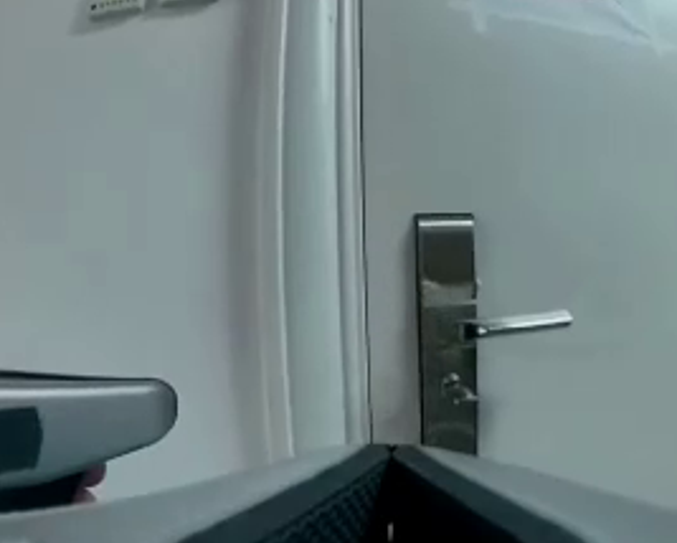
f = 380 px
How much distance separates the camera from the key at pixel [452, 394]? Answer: The key at pixel [452, 394] is at a depth of 41 centimetres.
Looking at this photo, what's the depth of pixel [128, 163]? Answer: Pixel [128, 163] appears at a camera distance of 43 centimetres.
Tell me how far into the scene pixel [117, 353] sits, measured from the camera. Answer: Pixel [117, 353] lies at roughly 44 centimetres from the camera.
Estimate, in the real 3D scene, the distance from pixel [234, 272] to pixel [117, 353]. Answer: A string stretched from pixel [234, 272] to pixel [117, 353] would measure 18 centimetres.
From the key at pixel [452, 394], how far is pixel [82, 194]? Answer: Measured in 3D, the distance from the key at pixel [452, 394] to pixel [82, 194] is 51 centimetres.
